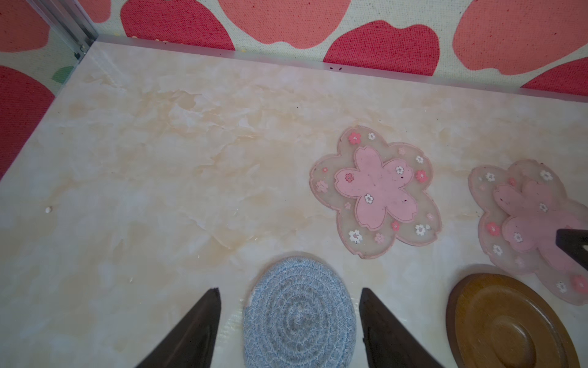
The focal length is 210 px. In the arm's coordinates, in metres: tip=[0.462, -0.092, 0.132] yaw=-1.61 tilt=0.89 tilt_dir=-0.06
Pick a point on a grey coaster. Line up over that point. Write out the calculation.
Grey coaster: pixel (299, 315)
Going straight down, the gripper lands at: (285, 288)
Gap right in the image ≈ 0.013 m
Gap up in the image ≈ -0.021 m
Image right, in the arm's axes = (cos(yaw), sin(yaw)) = (cos(-1.61), sin(-1.61)) = (-0.039, -0.999)
Image up, in the arm's axes = (-sin(yaw), cos(yaw)) = (0.999, -0.039)
Move = gap right × image right + gap up × image up = 0.013 × (-0.039, -0.999) + (-0.021) × (0.999, -0.039) = (-0.021, -0.012) m
Target = tip + move = (0.462, -0.092) + (-0.021, -0.012) = (0.441, -0.104) m
Distance to move = √((-0.021)² + (-0.012)²) = 0.024 m
Already lined up (within 0.02 m)? 0.024 ≥ 0.02, so no
